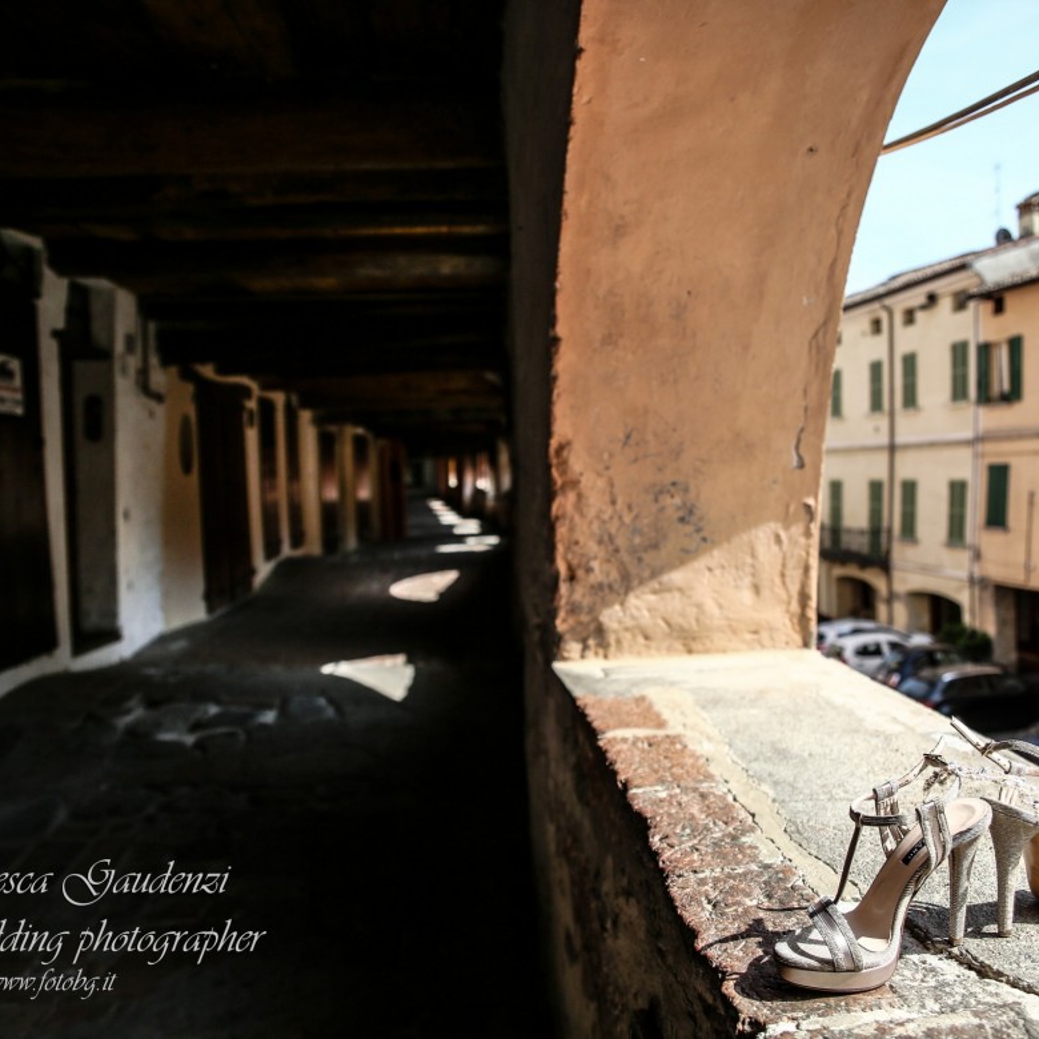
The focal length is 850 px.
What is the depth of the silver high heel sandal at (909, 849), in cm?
92.3
